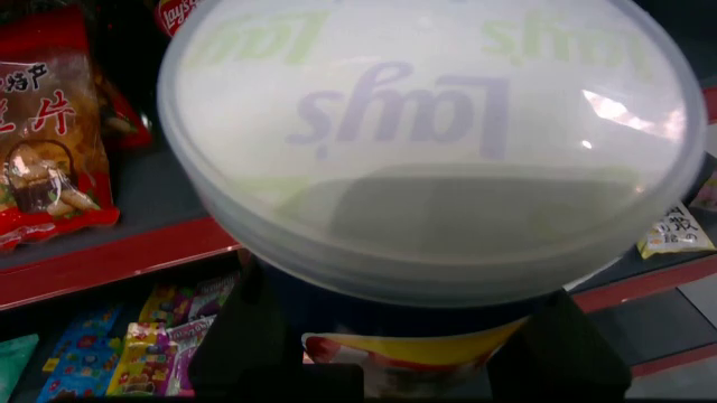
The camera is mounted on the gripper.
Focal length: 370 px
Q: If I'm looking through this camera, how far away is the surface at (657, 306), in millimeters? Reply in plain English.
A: The picture puts the surface at (657, 306) at a depth of 1026 mm.
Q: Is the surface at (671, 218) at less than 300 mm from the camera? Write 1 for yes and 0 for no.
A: 0
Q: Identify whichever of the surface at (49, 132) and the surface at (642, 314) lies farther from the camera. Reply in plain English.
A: As for the surface at (49, 132) and the surface at (642, 314), the farther away is the surface at (642, 314).
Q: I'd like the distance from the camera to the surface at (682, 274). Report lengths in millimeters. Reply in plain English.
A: From where the picture was taken, the surface at (682, 274) is about 684 mm away.
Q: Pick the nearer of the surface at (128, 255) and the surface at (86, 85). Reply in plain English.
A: Of the surface at (86, 85) and the surface at (128, 255), the one nearer the lens is the surface at (128, 255).
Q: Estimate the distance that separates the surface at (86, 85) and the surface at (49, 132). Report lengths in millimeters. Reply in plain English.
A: From the surface at (86, 85) to the surface at (49, 132) it is 74 mm.
